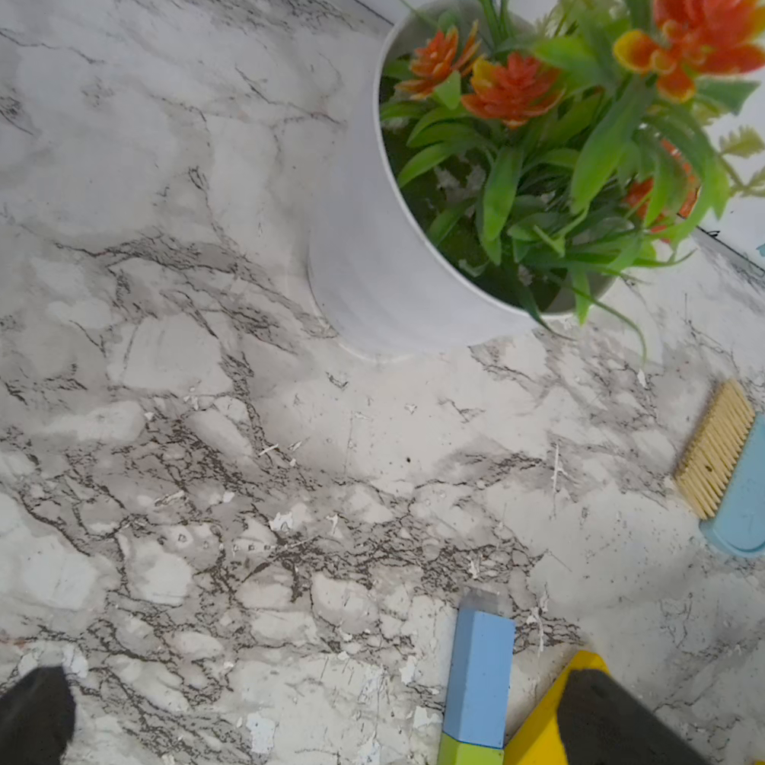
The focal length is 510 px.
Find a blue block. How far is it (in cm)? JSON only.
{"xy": [474, 721], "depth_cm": 26.6}
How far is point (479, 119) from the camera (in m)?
0.170
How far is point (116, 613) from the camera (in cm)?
22.7
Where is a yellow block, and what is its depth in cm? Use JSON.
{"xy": [535, 763], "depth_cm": 27.5}
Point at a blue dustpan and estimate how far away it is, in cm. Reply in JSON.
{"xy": [748, 528], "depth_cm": 39.2}
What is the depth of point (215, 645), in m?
0.240
